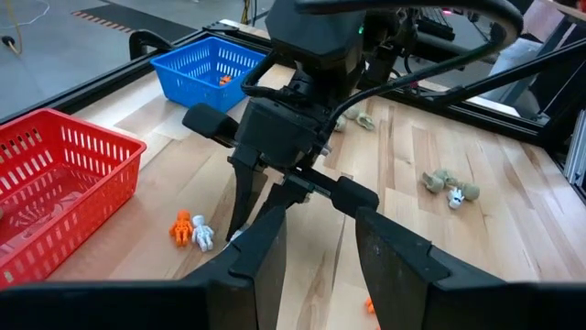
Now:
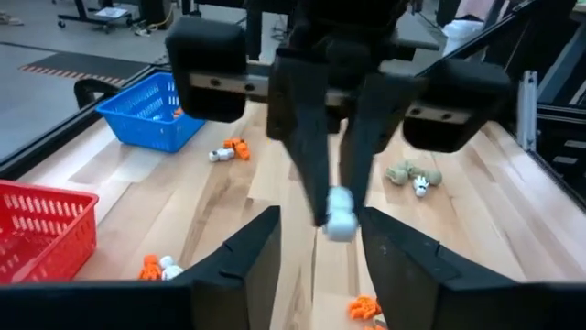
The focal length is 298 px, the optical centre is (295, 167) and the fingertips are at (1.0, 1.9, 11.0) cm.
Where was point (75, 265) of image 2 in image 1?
[114, 206]
